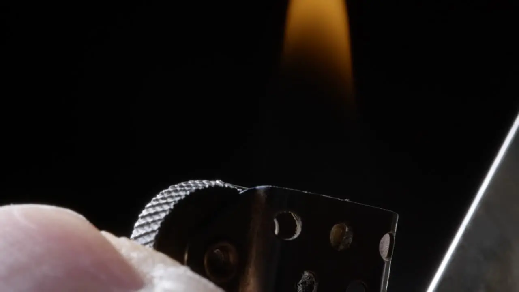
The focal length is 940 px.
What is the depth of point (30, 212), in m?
0.085
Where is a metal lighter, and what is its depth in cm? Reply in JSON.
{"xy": [270, 238], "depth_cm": 10.4}
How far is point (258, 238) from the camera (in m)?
0.105
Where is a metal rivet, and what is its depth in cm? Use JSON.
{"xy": [221, 262], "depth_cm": 10.4}
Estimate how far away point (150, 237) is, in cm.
10.2
